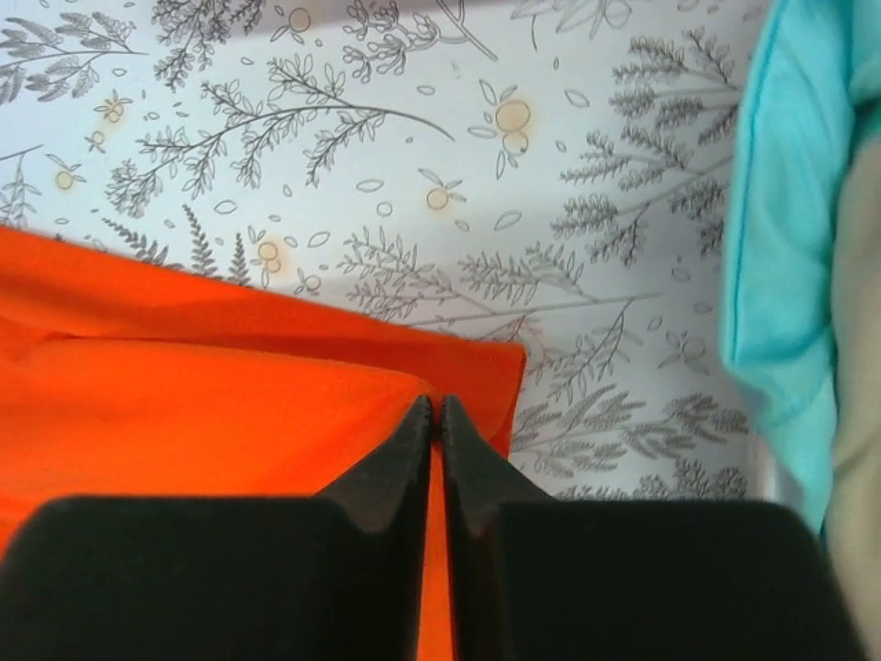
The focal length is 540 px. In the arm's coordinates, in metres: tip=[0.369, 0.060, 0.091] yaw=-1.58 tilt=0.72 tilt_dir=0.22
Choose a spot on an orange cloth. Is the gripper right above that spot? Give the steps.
Orange cloth: at (154, 382)
Where the gripper would land: (475, 352)
Error right in the picture ≈ -0.150 m
Error up in the picture ≈ -0.018 m
Picture right, in the arm's axes = (cos(yaw), sin(yaw)) = (cos(-1.58), sin(-1.58)) = (-0.009, -1.000)
Picture up, in the arm's axes = (-sin(yaw), cos(yaw)) = (1.000, -0.009)
Move = error right × picture right + error up × picture up = -0.150 × (-0.009, -1.000) + (-0.018) × (1.000, -0.009) = (-0.017, 0.150) m
Goal = tip + move = (0.369, 0.060) + (-0.017, 0.150) = (0.352, 0.210) m
Distance to move = √((-0.017)² + 0.150²) = 0.151 m
Lined up (within 0.02 m)? 0.151 ≥ 0.02, so no
